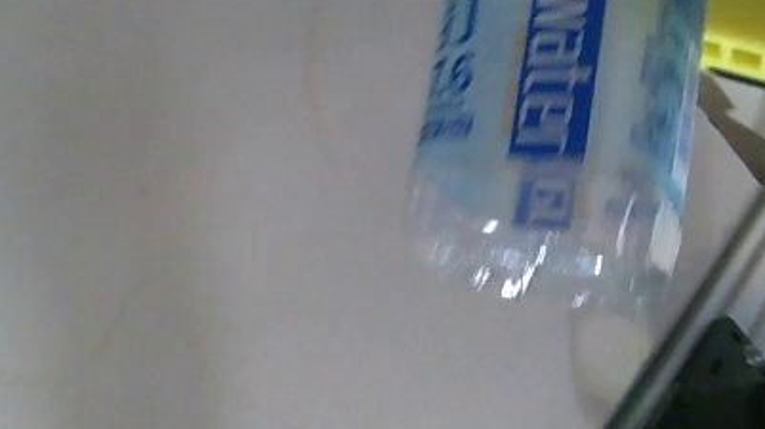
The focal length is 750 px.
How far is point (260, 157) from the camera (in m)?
0.393
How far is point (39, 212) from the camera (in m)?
0.330
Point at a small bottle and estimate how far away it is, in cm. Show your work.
Pixel: (552, 155)
Edge pixels: (439, 39), (697, 68)
Apparent size = √((697 - 439)² + (68 - 39)²) = 260 px
Actual size ≈ 5.6 cm
Depth = focal length × actual size / apparent size = 750 × 5.6 / 260 = 16.2 cm
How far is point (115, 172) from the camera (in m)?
0.353
